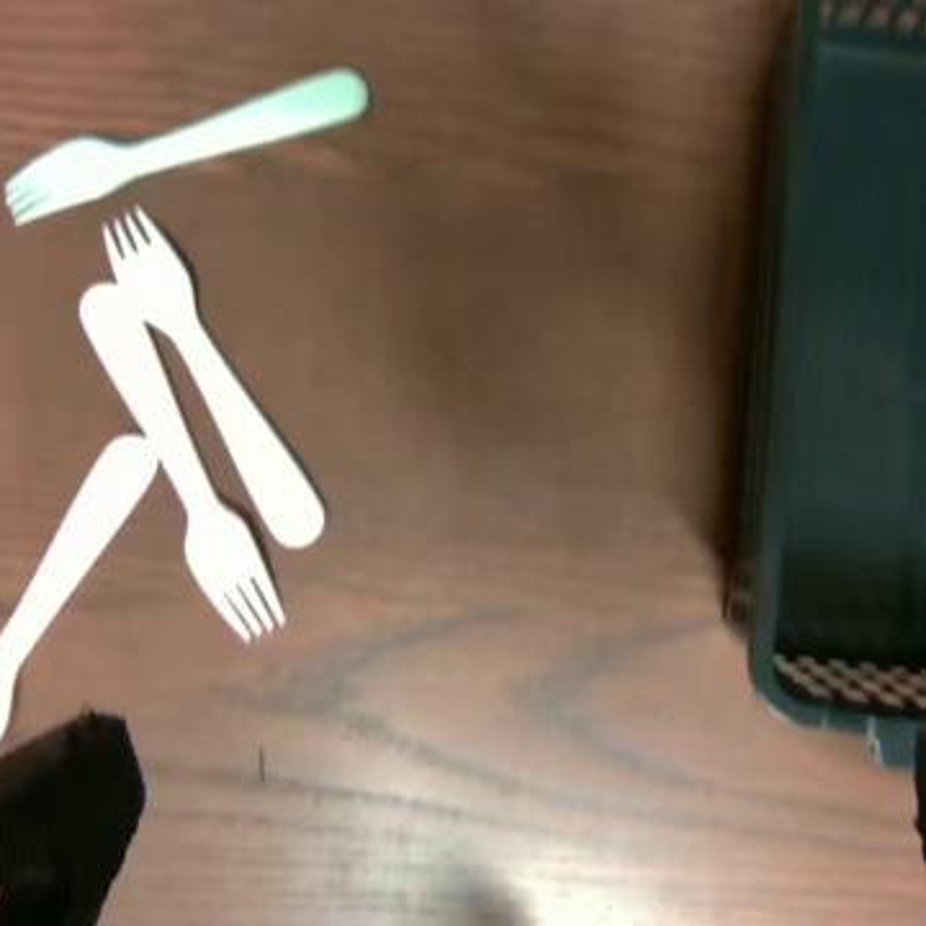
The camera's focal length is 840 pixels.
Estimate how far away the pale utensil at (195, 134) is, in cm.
36.0
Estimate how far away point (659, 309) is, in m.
0.356
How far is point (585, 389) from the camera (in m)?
0.352
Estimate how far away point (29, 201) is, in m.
0.354
